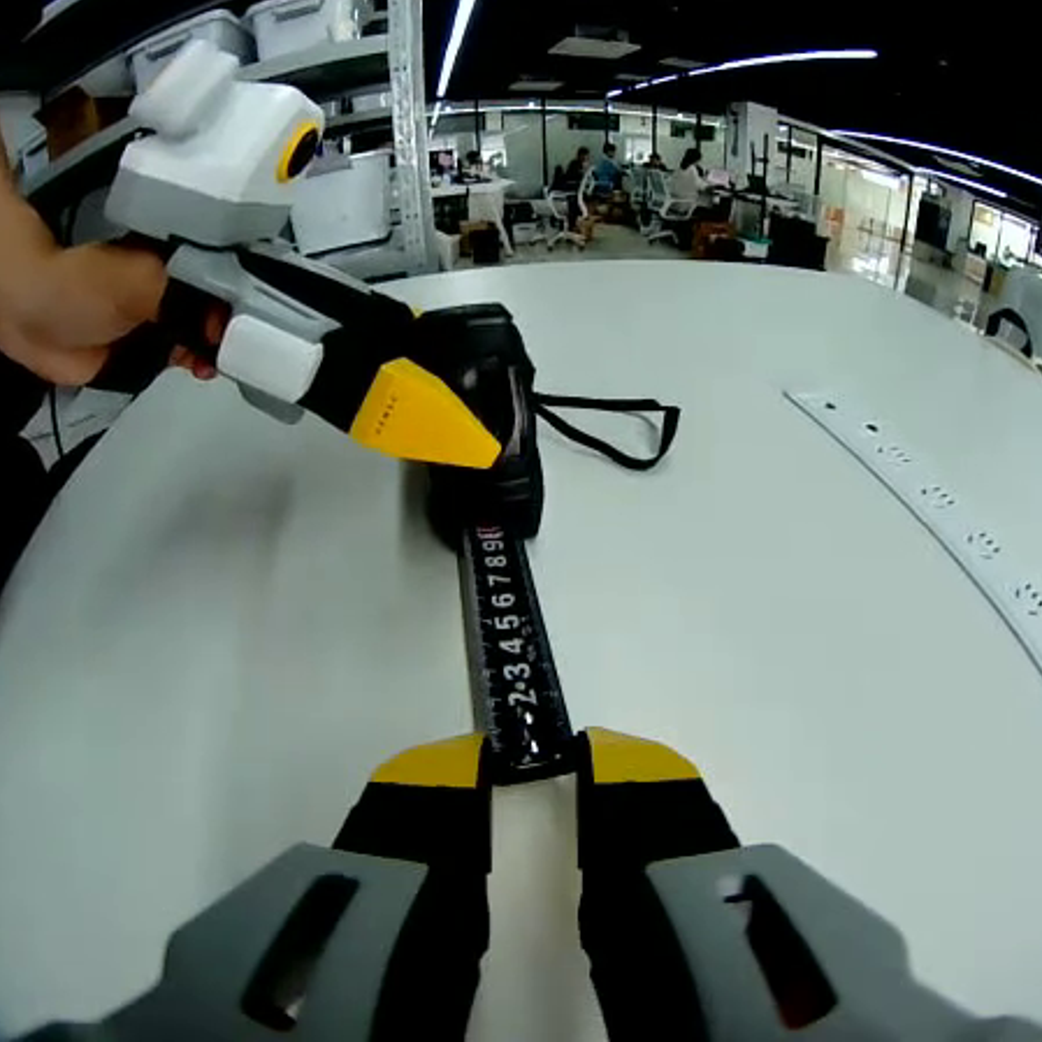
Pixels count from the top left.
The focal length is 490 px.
Input: the tape measure at (516, 683), width
[A] 1.0 inches
[B] 0.6 inches
[C] 1.6 inches
[D] 0.4 inches
Output: A
Input: quick check: the white power strip or the tape measure at (516, 683) closer to cam?
[A] the tape measure
[B] the white power strip
Output: A
